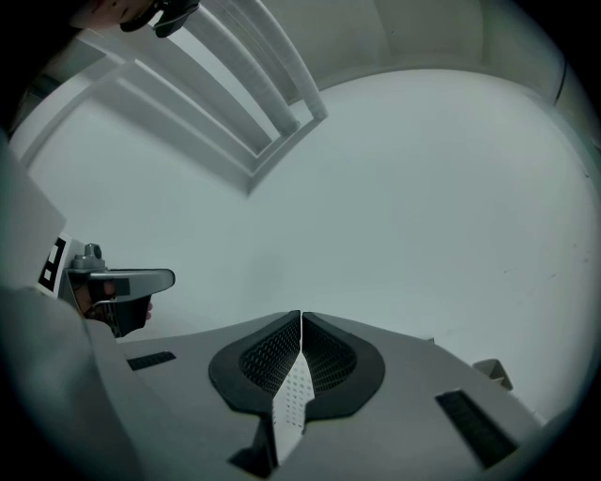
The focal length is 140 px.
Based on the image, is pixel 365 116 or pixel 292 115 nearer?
pixel 365 116

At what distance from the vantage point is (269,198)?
66.5 centimetres

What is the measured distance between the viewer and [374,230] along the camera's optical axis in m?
0.397

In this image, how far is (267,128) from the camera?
0.796 metres

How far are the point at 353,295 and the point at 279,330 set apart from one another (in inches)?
13.88

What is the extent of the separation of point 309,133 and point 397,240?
0.723 metres

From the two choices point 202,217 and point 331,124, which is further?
point 331,124

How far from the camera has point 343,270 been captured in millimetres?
411

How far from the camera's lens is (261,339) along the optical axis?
62 millimetres

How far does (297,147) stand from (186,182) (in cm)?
57.7

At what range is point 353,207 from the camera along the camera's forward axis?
1.478ft

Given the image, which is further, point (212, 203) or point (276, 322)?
point (212, 203)

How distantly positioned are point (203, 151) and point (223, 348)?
80.3 cm

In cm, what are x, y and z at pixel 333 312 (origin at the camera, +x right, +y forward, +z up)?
(9.4, 38.7, -21.1)

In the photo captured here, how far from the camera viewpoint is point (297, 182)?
0.608m

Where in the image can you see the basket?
(288,399)

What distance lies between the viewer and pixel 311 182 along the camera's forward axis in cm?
57.0

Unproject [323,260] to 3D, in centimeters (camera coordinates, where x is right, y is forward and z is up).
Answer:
(7.0, 44.9, -6.5)
